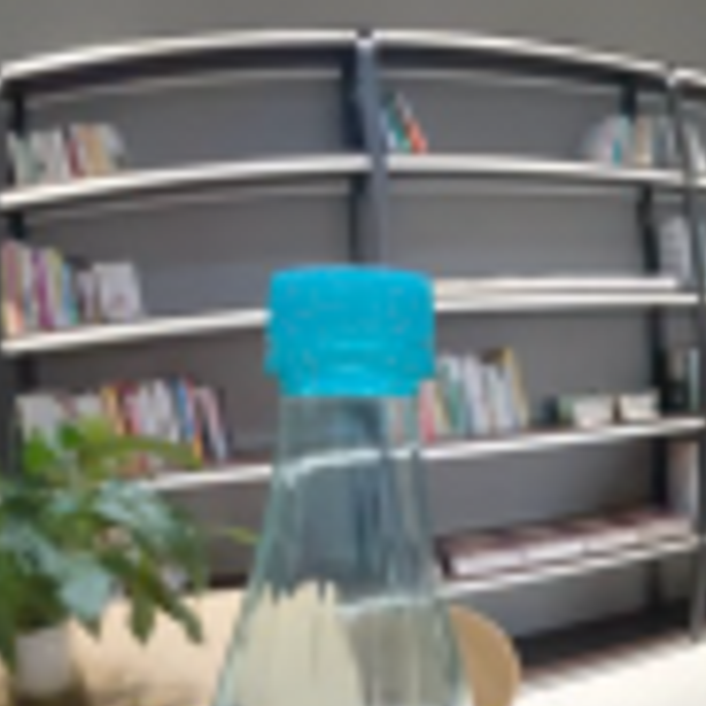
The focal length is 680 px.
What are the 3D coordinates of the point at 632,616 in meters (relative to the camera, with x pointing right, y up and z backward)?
(1.086, -0.975, -2.303)

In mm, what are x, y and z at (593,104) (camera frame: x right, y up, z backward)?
(882, 941, -2284)

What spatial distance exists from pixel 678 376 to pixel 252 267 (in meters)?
1.492

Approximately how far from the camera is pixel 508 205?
2218mm

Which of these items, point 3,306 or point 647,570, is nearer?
point 3,306

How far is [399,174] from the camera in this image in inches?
80.16

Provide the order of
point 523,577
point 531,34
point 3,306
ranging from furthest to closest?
point 531,34, point 523,577, point 3,306

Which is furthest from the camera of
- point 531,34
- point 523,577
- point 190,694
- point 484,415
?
point 531,34

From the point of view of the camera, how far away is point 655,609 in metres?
2.328

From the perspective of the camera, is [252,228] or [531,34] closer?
[252,228]

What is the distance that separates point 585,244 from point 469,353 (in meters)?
0.598

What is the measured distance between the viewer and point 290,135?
6.890ft

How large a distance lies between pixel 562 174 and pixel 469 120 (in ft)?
1.292

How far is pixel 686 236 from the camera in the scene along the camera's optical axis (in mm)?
2115

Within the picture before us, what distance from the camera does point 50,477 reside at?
2.004 ft

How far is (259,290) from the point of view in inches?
81.89

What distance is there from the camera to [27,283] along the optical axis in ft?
5.803

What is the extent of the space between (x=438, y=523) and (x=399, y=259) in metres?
0.875

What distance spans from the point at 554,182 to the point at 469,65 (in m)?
0.476

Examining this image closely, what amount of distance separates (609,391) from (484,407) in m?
0.578

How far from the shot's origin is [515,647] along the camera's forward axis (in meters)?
2.180

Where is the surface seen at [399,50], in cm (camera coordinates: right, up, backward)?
(14.8, 94.3, -195.1)
